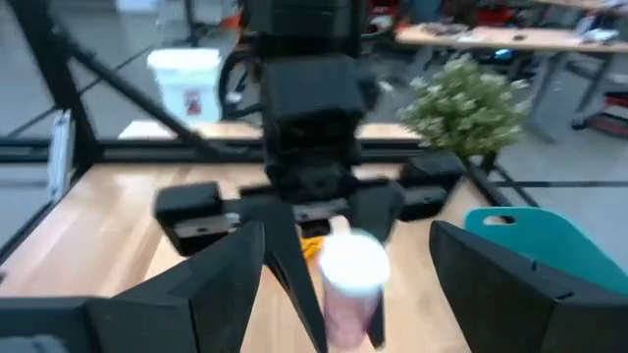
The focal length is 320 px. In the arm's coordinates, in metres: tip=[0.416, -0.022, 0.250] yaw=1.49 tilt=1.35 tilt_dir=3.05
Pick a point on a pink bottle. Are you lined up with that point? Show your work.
Pink bottle: pixel (354, 263)
Spot straight below the gripper: (341, 268)
Error right in the image ≈ 0.005 m
Error up in the image ≈ 0.001 m
Image right, in the arm's axes = (cos(yaw), sin(yaw)) = (cos(1.49), sin(1.49)) = (0.081, 0.997)
Image up, in the arm's axes = (-sin(yaw), cos(yaw)) = (-0.997, 0.081)
Move = error right * image right + error up * image up = 0.005 * (0.081, 0.997) + 0.001 * (-0.997, 0.081) = (-0.001, 0.005) m
Target = tip + move = (0.416, -0.022) + (-0.001, 0.005) = (0.415, -0.017) m
Distance to move = sqrt((-0.001)^2 + 0.005^2) = 0.005 m
Lined up (within 0.02 m)? 0.005 < 0.02, so yes
